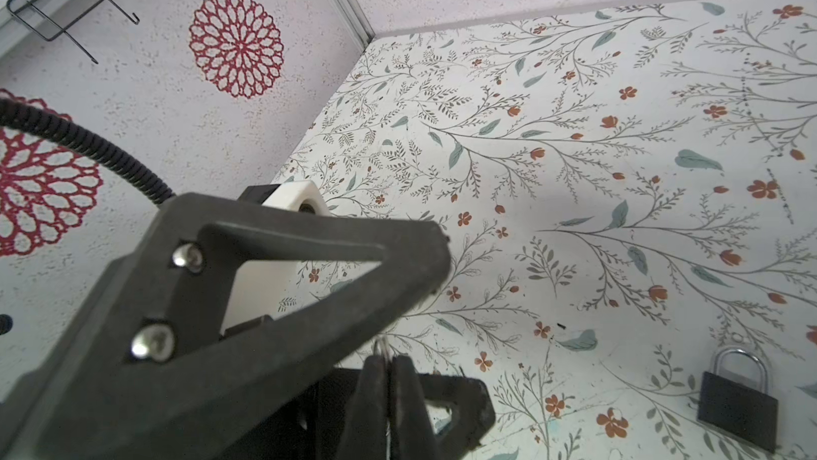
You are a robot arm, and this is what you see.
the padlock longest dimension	4.6 cm.
